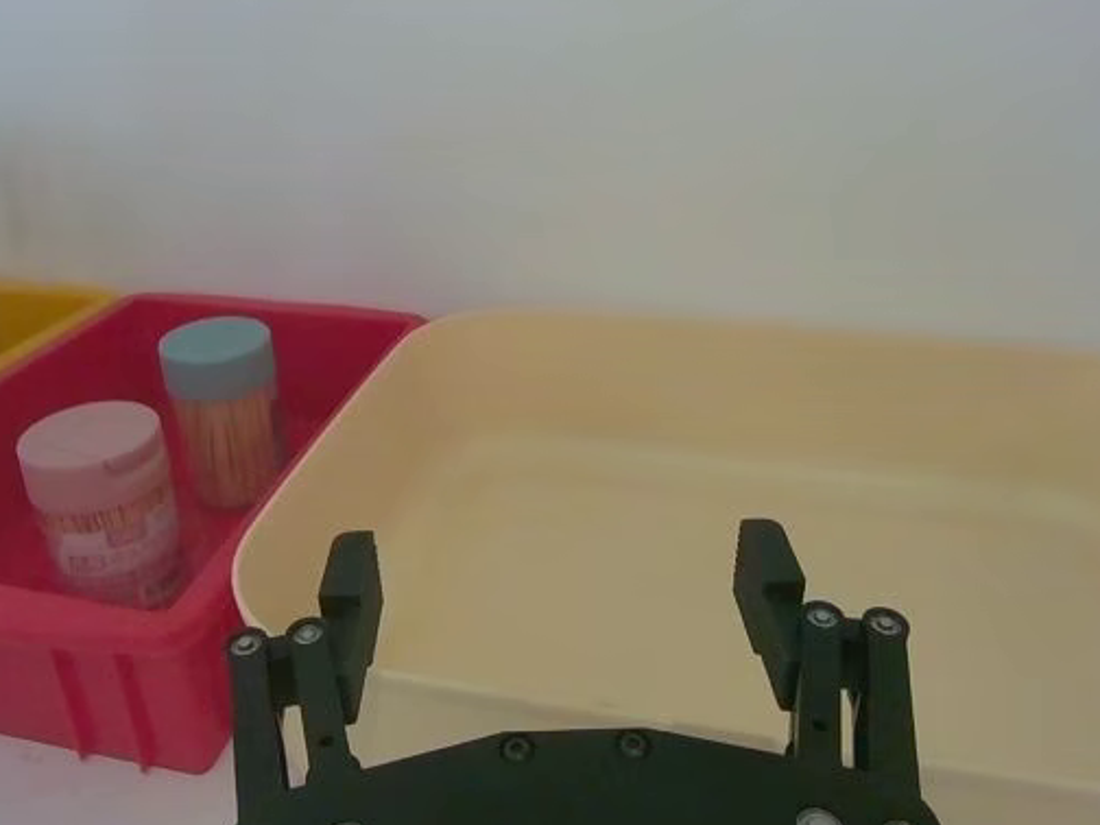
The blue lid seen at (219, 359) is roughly 4.7 cm across.
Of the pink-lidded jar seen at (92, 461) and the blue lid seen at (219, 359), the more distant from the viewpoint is the blue lid.
